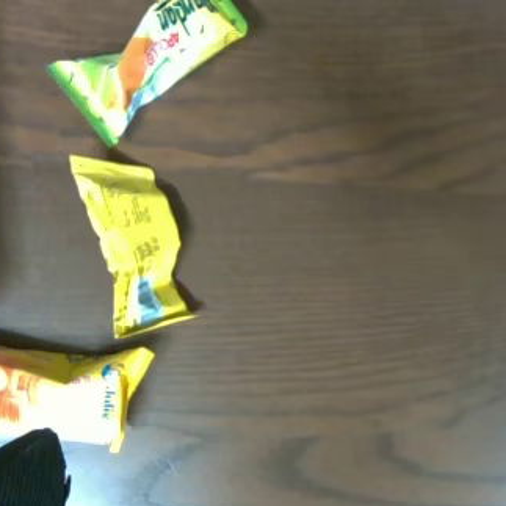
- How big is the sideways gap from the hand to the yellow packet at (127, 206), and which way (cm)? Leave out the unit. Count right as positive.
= -10.6
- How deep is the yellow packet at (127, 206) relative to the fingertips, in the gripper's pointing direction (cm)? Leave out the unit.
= 22.3
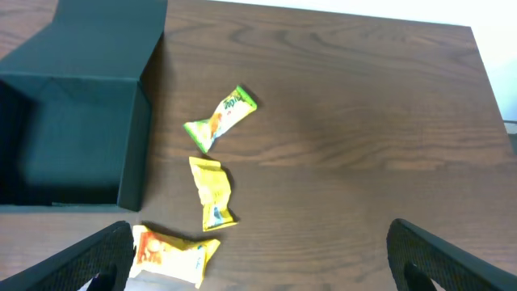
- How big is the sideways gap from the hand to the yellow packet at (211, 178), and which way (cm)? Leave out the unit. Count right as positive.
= -6.9
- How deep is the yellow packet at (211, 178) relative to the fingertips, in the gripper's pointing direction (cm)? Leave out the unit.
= 26.2
